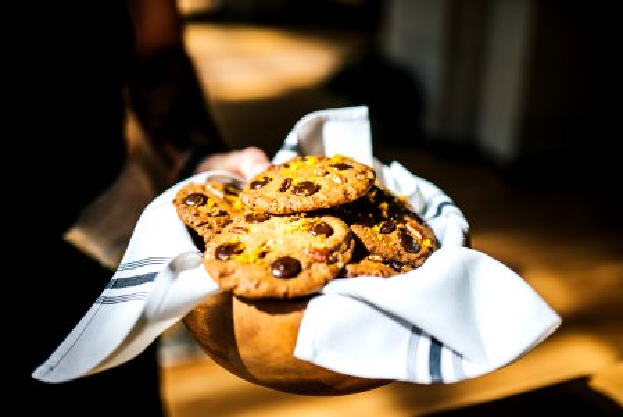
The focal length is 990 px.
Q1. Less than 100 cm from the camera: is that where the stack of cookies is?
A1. Yes.

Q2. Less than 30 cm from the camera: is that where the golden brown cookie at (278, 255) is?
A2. No.

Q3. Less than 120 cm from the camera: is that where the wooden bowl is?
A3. Yes.

